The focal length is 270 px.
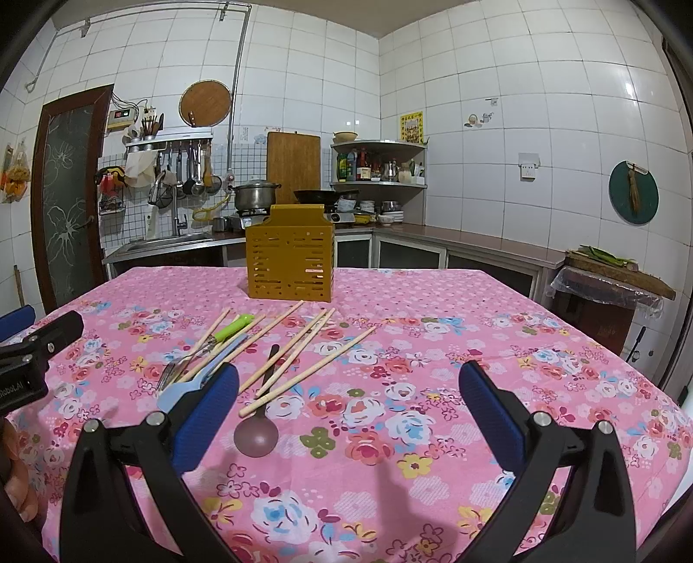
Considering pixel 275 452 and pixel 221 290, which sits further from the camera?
pixel 221 290

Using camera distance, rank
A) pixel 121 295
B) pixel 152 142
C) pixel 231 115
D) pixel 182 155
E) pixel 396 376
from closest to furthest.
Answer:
1. pixel 396 376
2. pixel 121 295
3. pixel 152 142
4. pixel 182 155
5. pixel 231 115

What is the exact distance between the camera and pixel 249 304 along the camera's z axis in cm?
43.7

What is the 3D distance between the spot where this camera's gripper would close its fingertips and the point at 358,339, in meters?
0.210

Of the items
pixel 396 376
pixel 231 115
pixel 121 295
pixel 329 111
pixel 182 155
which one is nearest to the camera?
pixel 396 376

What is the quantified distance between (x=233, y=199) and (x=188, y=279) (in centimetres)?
127.8

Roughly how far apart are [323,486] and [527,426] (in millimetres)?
142

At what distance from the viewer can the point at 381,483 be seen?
0.470 ft

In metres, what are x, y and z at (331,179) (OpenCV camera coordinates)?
(-0.125, -0.853, 2.041)

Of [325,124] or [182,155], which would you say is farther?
[325,124]

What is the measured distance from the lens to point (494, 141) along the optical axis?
1.377 m

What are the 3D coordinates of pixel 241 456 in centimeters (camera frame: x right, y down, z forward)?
(-7.9, 12.8, 15.8)

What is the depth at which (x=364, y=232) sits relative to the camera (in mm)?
1630

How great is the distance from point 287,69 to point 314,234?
77.82 inches

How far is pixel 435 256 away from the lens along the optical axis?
1.304m

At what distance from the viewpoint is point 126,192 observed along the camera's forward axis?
117.9cm

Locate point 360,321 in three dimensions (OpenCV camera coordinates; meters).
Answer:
(0.019, 0.054, 0.391)

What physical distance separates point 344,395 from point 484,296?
1.329ft

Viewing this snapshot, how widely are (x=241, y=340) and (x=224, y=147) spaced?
5.504 feet

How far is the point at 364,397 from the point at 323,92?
89.99 inches

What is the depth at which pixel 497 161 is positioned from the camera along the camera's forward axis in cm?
140.9

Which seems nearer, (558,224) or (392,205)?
(558,224)

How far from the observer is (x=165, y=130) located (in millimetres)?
1201

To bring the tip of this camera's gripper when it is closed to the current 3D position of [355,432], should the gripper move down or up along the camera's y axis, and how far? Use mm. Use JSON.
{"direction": "down", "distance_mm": 83}

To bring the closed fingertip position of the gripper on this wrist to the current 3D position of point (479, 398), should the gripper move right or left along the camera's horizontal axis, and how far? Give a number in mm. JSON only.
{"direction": "right", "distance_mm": 49}

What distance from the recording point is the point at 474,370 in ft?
0.308

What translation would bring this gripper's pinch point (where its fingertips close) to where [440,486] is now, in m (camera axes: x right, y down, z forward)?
(0.062, 0.101, 0.006)
